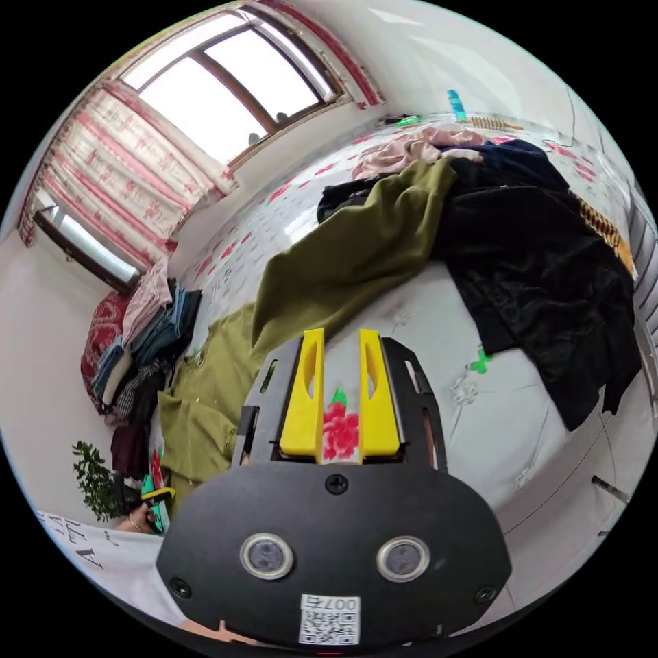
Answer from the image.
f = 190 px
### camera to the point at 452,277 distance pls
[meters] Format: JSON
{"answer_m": 0.35}

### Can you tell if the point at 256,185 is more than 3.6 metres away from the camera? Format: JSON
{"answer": false}

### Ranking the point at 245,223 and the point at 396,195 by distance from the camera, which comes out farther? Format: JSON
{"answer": "point at 245,223"}

